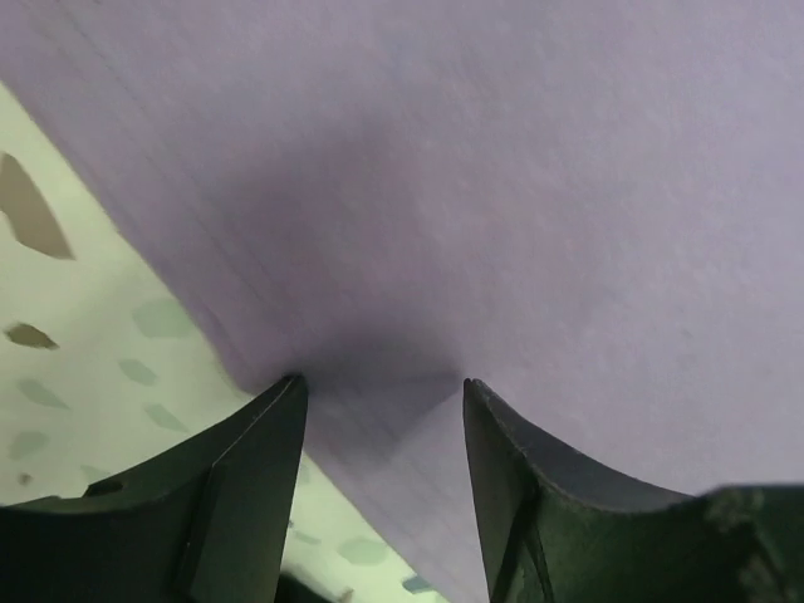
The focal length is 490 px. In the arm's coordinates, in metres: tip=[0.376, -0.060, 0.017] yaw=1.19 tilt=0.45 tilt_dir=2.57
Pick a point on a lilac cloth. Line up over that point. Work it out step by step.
Lilac cloth: pixel (503, 189)
Spot straight below the gripper: (381, 374)
Offset right in the picture ≈ 0.034 m
Offset up in the picture ≈ 0.058 m
Picture right, in the arm's axes = (cos(yaw), sin(yaw)) = (cos(1.19), sin(1.19)) = (0.372, 0.928)
Picture up, in the arm's axes = (-sin(yaw), cos(yaw)) = (-0.928, 0.372)
Move = offset right × picture right + offset up × picture up = 0.034 × (0.372, 0.928) + 0.058 × (-0.928, 0.372) = (-0.041, 0.053) m
Goal = tip + move = (0.376, -0.060) + (-0.041, 0.053) = (0.335, -0.007) m
Distance to move = √((-0.041)² + 0.053²) = 0.067 m
Lined up already (within 0.02 m)? 0.067 ≥ 0.02, so no
